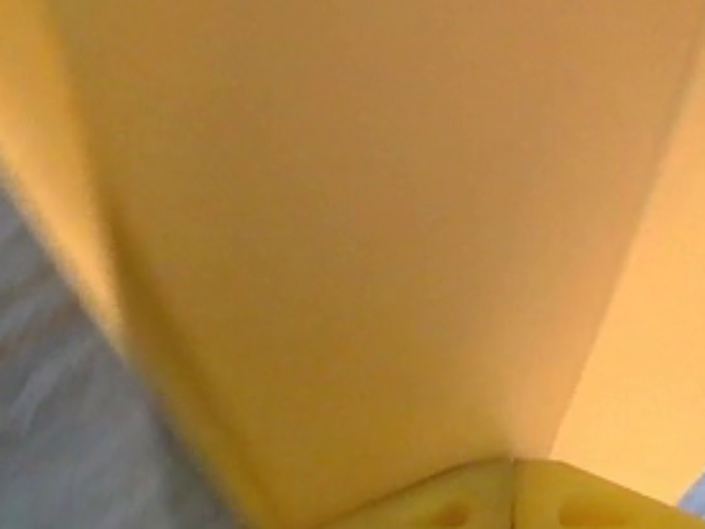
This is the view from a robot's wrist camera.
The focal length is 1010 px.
Can you tell how far pixel 673,77 is from the camera?
approx. 3.5 inches

What depth does the camera see pixel 420,379 at?
approx. 3.3 inches

Work out how far pixel 673,77 is from pixel 420,379.
approx. 1.4 inches

